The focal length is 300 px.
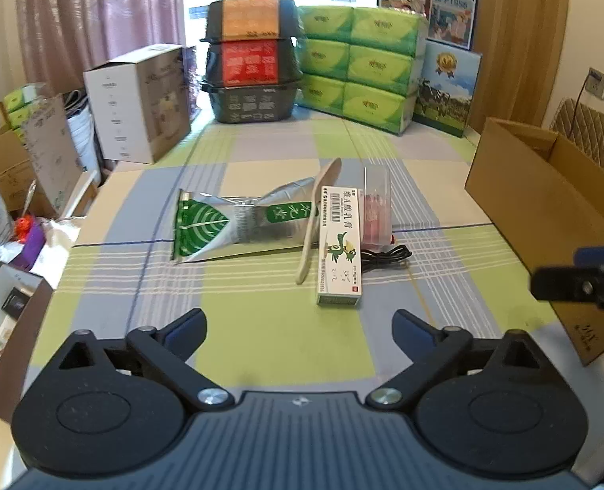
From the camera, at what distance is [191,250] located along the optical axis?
29.8 cm

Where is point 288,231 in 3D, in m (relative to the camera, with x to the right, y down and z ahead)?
(-0.014, -0.015, 0.311)

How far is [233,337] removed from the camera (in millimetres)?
242

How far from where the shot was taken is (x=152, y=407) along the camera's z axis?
0.05 meters

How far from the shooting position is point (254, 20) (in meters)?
0.41

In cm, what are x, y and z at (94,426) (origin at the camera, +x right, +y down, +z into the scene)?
(-4.3, 3.8, 4.1)

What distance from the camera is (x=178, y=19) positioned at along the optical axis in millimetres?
969

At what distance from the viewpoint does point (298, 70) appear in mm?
508

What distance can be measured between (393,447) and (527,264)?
37.5cm

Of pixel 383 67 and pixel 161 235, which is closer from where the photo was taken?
pixel 161 235

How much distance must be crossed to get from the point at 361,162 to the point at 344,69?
22.5 centimetres

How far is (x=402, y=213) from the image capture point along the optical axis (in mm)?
371

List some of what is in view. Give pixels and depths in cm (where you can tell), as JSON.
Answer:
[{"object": "coiled black cable", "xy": [385, 260]}, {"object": "pale beige plastic spoon", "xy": [310, 223], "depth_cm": 31.4}]

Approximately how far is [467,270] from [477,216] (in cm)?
12.0

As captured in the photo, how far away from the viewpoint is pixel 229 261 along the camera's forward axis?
304mm

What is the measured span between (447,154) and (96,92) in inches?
25.31

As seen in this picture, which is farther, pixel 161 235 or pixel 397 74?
pixel 397 74

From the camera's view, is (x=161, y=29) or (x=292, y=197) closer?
(x=292, y=197)
